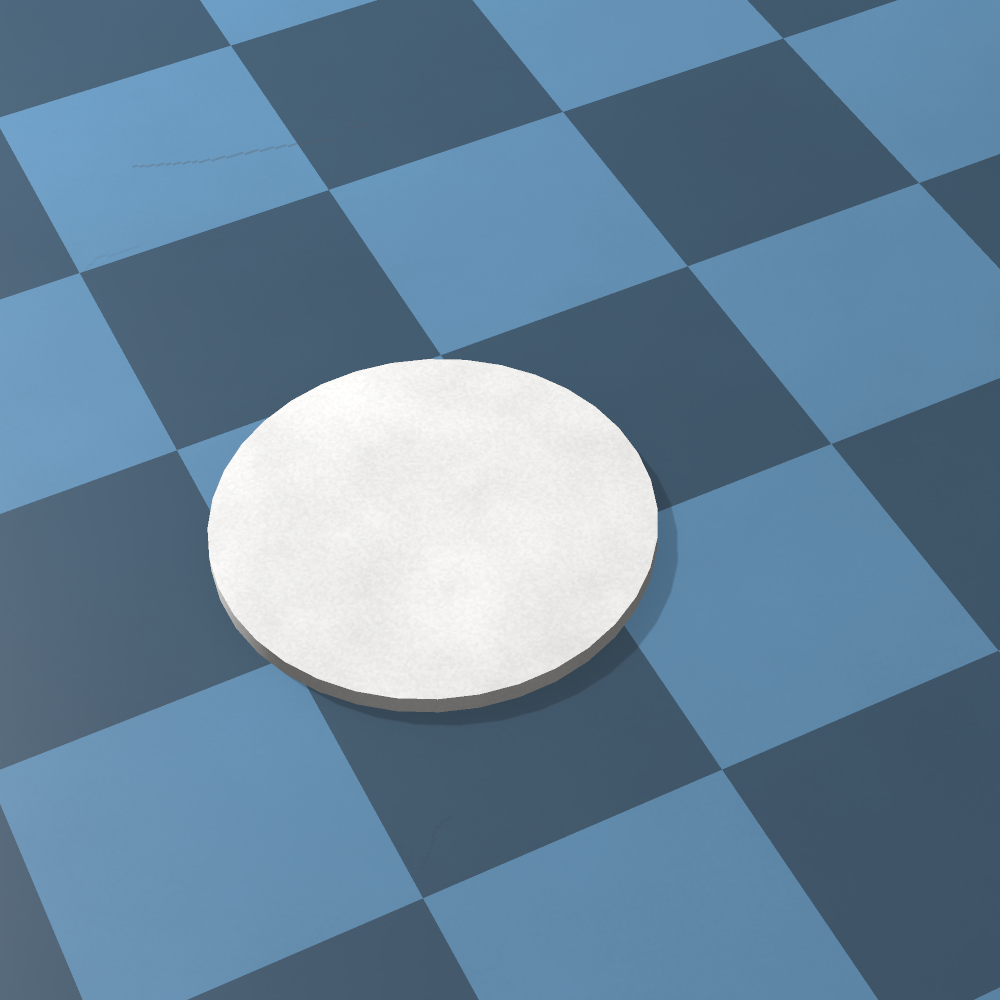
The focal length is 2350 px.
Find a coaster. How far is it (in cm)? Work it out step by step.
Position in the image: (433, 535)
Edges: (208, 535), (656, 535)
Span in pixels = 656 - 208 = 448 px
Real span ≈ 8.7 cm
Depth = focal length * real span / span in pixels = 2350 * 8.7 / 448 = 45.6 cm
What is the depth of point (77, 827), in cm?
41.6
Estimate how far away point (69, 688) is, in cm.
43.6
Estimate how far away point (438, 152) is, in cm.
53.6
